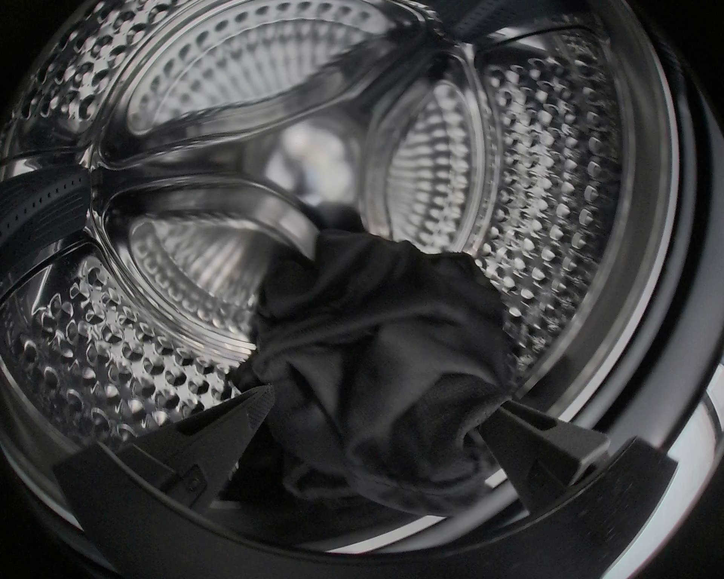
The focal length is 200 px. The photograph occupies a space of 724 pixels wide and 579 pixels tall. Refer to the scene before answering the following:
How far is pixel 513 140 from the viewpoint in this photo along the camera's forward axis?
0.18 metres

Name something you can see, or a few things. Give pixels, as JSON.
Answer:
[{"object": "perforated steel drum", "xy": [558, 187]}, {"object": "dark crumpled garment", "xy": [377, 354]}]

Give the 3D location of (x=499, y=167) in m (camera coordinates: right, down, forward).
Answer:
(0.198, -0.175, 0.217)

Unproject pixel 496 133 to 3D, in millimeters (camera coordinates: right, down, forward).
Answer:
(187, -214, 190)

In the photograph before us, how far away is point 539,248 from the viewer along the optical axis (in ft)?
0.62

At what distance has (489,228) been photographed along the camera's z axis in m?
0.26

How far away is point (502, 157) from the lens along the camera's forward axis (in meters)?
0.20

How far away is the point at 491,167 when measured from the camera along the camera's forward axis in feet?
0.73

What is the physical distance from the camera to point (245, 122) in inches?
4.29

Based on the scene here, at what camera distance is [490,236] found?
0.26m

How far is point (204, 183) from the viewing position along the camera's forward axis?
126 millimetres
